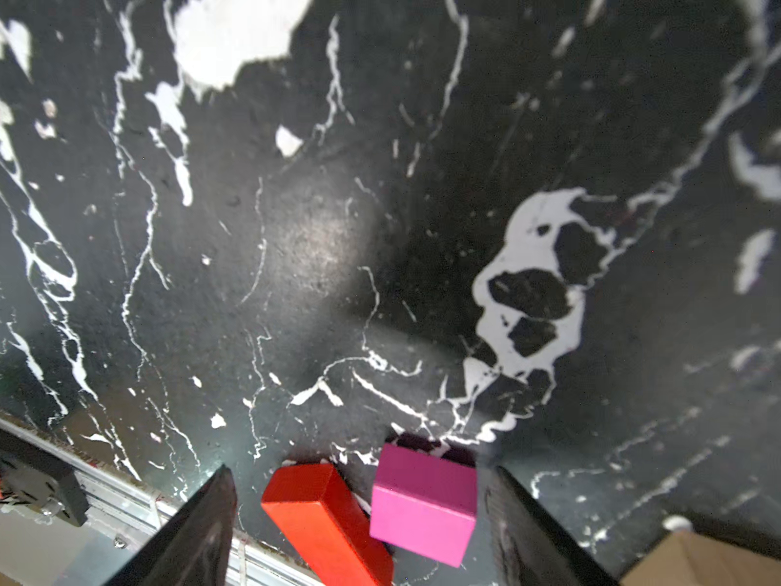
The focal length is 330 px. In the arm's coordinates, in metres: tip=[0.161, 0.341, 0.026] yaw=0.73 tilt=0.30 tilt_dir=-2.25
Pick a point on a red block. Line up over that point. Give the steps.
Red block: pixel (309, 503)
Going straight down, the gripper lands at: (377, 443)
Error right in the picture: about -0.021 m
Error up in the picture: about -0.025 m
Picture right, in the arm's axes = (cos(yaw), sin(yaw)) = (cos(0.73), sin(0.73)) = (0.745, 0.667)
Picture up, in the arm's axes = (-sin(yaw), cos(yaw)) = (-0.667, 0.745)
Move = error right * picture right + error up * picture up = -0.021 * (0.745, 0.667) + (-0.025) * (-0.667, 0.745) = (0.001, -0.033) m
New position = tip + move = (0.161, 0.341) + (0.001, -0.033) = (0.162, 0.308) m
Length of the move = sqrt(0.001^2 + (-0.033)^2) = 0.033 m
Lined up before the move (within 0.02 m)? 0.033 >= 0.02, so no
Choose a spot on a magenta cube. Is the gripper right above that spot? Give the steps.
Magenta cube: pixel (423, 515)
Going straight down, the gripper lands at: (377, 443)
Error right in the picture: about 0.017 m
Error up in the picture: about -0.011 m
Picture right, in the arm's axes = (cos(yaw), sin(yaw)) = (cos(0.73), sin(0.73)) = (0.745, 0.667)
Picture up, in the arm's axes = (-sin(yaw), cos(yaw)) = (-0.667, 0.745)
Move = error right * picture right + error up * picture up = 0.017 * (0.745, 0.667) + (-0.011) * (-0.667, 0.745) = (0.020, 0.003) m
New position = tip + move = (0.161, 0.341) + (0.020, 0.003) = (0.181, 0.344) m
Length of the move = sqrt(0.020^2 + 0.003^2) = 0.02022 m
Lined up (within 0.02 m)? 0.02022 >= 0.02, so no
